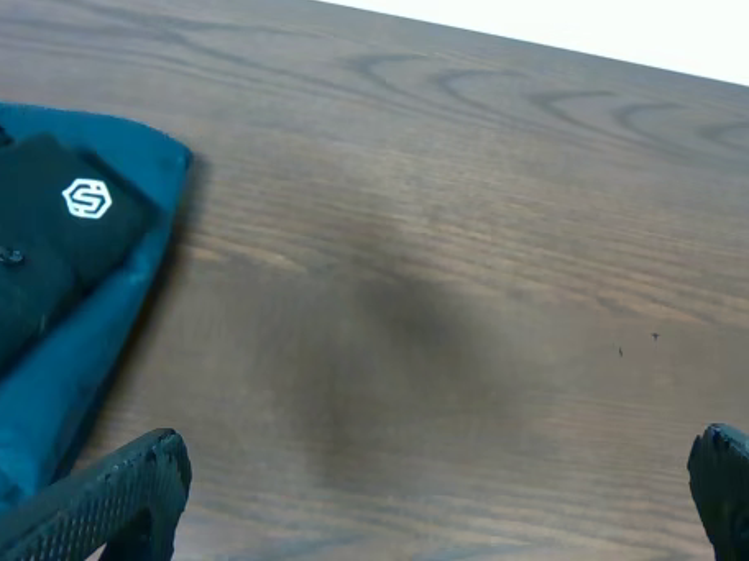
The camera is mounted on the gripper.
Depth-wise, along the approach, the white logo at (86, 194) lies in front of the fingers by 21.0 cm.
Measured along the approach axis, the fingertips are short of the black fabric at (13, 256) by 16.0 cm.
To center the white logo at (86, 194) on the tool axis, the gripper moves 19.7 cm left and 2.1 cm down.
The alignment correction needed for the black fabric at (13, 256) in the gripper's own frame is 20.6 cm left and 3.6 cm down.
